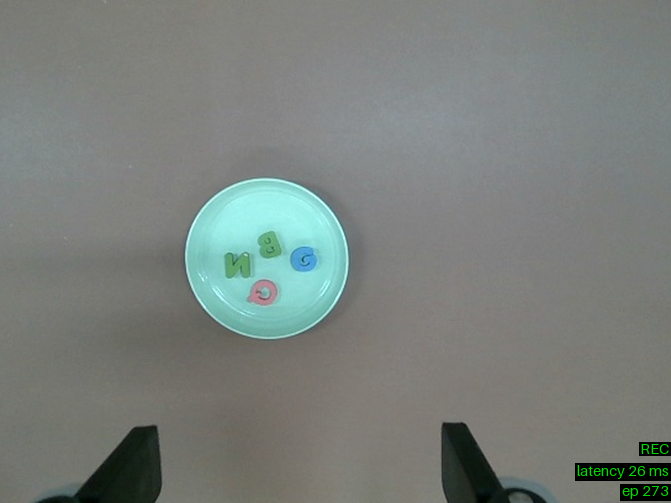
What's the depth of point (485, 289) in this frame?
24.0 in

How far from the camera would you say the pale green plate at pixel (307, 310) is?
23.7 in

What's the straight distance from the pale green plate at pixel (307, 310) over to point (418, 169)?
8.8 in

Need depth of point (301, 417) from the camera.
25.0 in

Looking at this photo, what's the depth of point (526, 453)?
25.4 in

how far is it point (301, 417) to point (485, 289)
11.6 in

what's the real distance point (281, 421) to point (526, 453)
13.2 in

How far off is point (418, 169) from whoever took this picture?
23.1 in

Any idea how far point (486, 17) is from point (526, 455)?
22.3 in

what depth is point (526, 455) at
25.4 in

